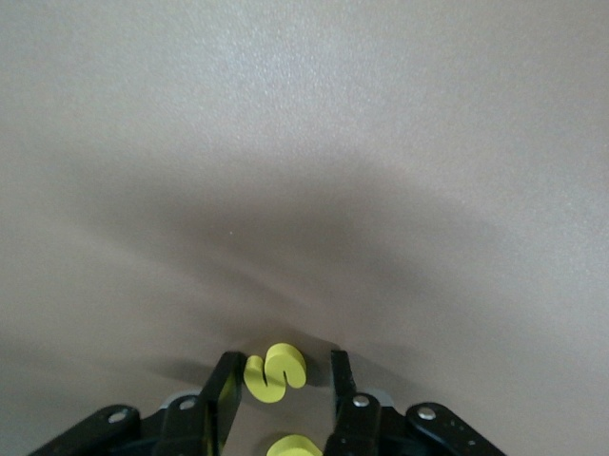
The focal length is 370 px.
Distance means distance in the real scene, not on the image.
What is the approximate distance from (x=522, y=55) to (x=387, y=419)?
13.3cm

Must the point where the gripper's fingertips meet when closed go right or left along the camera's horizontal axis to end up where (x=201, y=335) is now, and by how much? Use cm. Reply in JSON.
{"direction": "left", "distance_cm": 3.4}

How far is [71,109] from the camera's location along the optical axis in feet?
0.426

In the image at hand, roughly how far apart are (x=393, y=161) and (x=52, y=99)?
124mm

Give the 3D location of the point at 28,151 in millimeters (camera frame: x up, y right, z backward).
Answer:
(29, -101, -133)

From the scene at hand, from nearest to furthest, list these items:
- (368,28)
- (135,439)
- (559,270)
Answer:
1. (135,439)
2. (368,28)
3. (559,270)

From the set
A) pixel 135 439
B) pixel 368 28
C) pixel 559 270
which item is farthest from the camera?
pixel 559 270

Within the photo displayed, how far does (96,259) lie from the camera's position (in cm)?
14.3

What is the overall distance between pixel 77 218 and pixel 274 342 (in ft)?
0.298

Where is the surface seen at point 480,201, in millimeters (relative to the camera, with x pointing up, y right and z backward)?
(12, 67, -142)

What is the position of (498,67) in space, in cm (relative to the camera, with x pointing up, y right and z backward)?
(5.9, 6.8, -13.1)

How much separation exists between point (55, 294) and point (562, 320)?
210 mm

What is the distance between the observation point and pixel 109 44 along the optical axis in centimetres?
12.5

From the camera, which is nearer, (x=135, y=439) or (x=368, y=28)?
(x=135, y=439)

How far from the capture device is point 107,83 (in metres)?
0.128

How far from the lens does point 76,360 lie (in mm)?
153

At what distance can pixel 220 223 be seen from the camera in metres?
0.141

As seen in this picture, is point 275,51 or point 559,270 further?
point 559,270

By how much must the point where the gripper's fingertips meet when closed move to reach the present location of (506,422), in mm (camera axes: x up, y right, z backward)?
(-25, 102, -3)

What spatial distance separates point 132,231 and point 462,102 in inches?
5.21

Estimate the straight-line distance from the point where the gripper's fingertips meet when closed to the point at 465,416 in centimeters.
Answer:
8.5

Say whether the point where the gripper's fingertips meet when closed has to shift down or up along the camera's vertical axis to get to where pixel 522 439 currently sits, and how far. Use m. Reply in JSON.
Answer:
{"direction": "down", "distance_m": 0.034}

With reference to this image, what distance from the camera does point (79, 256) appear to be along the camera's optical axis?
142 mm

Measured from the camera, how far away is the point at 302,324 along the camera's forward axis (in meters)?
0.152

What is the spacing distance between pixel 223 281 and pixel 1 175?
90 mm

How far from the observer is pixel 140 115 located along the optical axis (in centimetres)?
13.1
